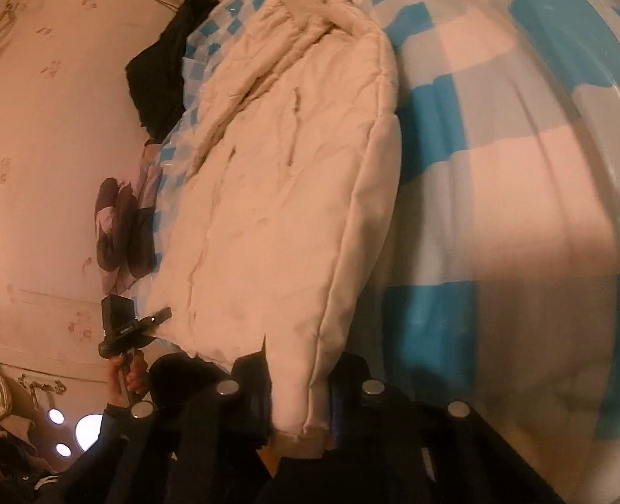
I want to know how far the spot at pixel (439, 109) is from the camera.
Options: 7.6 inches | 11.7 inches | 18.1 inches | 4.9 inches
4.9 inches
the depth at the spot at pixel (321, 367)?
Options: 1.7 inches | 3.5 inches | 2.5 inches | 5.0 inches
3.5 inches
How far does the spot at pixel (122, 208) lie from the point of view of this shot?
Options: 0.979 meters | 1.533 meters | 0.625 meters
0.625 meters
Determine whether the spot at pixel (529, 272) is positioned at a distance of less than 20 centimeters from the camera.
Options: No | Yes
Yes
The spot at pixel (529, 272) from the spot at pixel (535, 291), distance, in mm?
7 millimeters
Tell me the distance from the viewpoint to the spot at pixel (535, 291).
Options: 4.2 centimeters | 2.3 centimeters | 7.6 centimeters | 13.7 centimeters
7.6 centimeters
